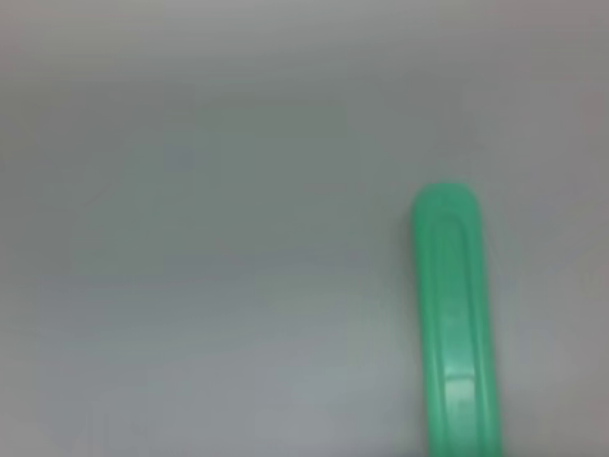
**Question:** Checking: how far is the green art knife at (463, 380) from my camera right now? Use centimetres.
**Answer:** That's 19.2 cm.

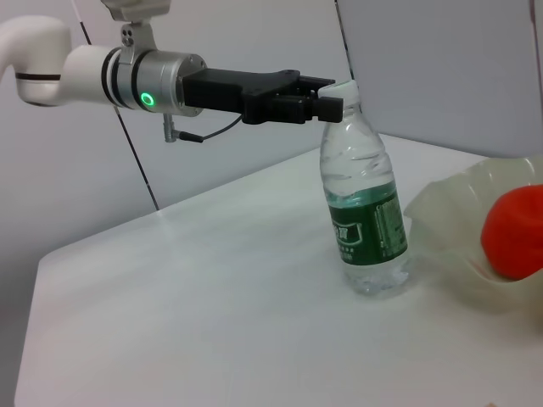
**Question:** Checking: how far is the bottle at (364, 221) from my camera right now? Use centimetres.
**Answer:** That's 41.7 cm.

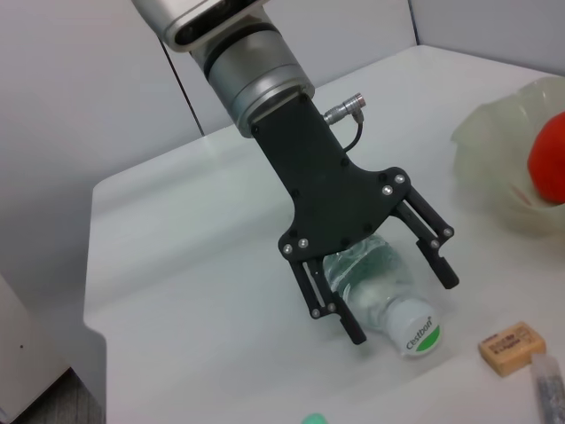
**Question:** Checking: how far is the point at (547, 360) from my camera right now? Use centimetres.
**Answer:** That's 31.4 cm.

